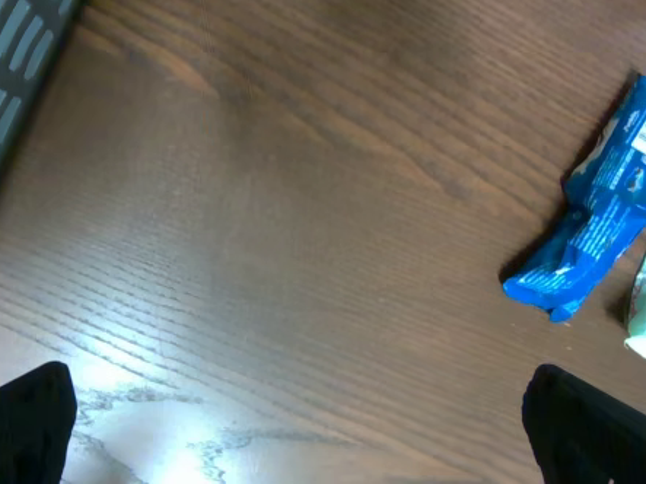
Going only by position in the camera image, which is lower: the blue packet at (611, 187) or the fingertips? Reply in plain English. The fingertips are lower in the camera image.
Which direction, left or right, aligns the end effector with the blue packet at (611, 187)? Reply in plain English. The side of the gripper that the blue packet at (611, 187) is on is the right.
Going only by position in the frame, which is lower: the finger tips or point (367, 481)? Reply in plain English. Point (367, 481) is lower in the frame.
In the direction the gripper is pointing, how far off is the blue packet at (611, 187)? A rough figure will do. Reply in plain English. The fingertips would draw level with the blue packet at (611, 187) after a forward move of 8 inches.
